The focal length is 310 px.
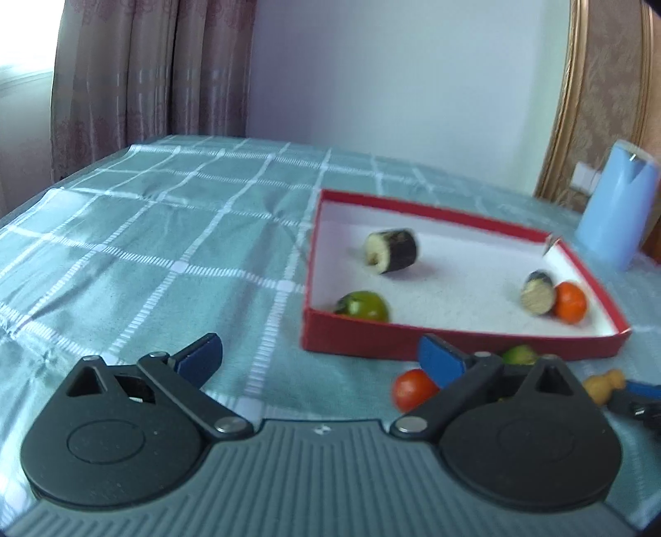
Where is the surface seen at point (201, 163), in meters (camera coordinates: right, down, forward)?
(-0.190, -0.155, 0.446)

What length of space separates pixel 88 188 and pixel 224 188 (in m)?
0.212

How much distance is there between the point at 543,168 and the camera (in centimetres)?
83.2

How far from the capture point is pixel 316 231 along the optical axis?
24.3 centimetres

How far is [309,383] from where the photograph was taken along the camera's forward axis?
0.162 metres

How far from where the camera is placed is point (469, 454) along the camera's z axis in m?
0.047

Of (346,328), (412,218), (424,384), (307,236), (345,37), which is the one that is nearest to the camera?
(424,384)

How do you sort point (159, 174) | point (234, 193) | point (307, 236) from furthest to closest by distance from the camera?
point (159, 174) → point (234, 193) → point (307, 236)

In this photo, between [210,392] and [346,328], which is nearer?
[210,392]

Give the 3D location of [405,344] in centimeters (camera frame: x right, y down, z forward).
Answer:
(4.9, 4.9, 17.2)

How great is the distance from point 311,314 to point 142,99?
86.9 centimetres

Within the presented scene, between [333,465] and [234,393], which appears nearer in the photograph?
[333,465]

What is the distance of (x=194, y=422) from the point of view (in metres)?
0.061

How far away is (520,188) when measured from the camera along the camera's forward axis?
994 millimetres

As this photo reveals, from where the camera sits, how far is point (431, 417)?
0.062 metres

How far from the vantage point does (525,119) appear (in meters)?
0.861

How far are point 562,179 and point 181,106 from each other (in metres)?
1.335

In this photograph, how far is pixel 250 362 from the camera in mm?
167

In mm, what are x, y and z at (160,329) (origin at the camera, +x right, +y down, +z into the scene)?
(-103, 43, 174)

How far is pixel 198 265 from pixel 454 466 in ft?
0.756

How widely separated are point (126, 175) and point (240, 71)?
99.4 centimetres

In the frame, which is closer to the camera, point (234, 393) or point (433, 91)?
point (234, 393)

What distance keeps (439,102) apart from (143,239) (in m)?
1.087
